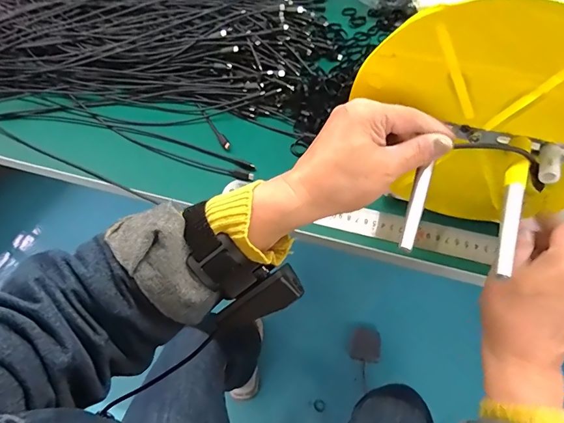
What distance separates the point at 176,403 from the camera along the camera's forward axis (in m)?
0.529

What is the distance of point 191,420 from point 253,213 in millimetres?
387

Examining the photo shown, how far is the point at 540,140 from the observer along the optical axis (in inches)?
10.92

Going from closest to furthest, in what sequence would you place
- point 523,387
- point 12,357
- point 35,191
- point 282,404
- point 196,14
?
1. point 12,357
2. point 523,387
3. point 196,14
4. point 282,404
5. point 35,191

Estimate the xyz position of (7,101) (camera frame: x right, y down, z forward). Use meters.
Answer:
(-0.462, -0.186, 0.651)

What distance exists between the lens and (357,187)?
0.248m

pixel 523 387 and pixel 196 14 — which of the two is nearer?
pixel 523 387

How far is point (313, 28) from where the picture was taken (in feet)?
2.296

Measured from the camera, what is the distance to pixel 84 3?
2.472 feet

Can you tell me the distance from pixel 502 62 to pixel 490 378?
0.674 ft

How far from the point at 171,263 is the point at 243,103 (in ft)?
1.262

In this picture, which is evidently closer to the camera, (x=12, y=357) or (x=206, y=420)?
(x=12, y=357)

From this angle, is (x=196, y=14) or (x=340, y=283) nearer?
(x=196, y=14)

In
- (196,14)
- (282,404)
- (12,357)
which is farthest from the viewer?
(282,404)

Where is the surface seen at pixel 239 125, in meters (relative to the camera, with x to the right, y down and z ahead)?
(-0.070, -0.140, 0.631)

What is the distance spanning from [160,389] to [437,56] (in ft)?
1.764

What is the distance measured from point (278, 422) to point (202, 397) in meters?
0.555

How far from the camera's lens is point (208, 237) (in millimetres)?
266

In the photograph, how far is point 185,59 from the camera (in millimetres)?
639

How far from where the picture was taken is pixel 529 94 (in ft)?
0.839

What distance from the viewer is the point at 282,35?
2.085 ft

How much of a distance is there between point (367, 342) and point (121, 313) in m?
1.007

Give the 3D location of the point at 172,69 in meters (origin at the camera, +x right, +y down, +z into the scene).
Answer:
(-0.182, -0.235, 0.643)
